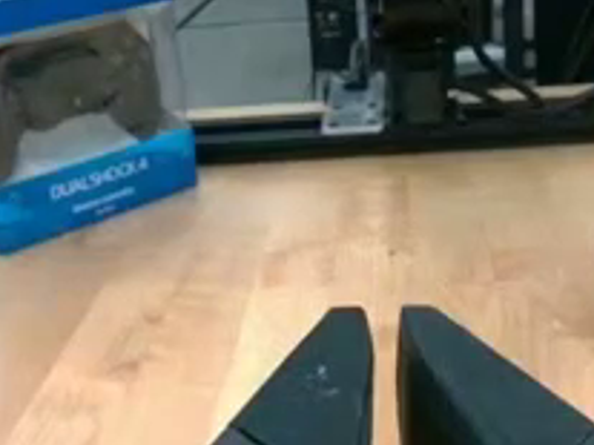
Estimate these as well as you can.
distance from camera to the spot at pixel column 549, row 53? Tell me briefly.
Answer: 108.0 centimeters.
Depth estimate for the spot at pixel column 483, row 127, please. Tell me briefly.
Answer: Somewhere near 74.0 centimeters.
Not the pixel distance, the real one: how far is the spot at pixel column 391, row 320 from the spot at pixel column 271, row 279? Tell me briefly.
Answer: Around 9.2 centimeters, point to point.
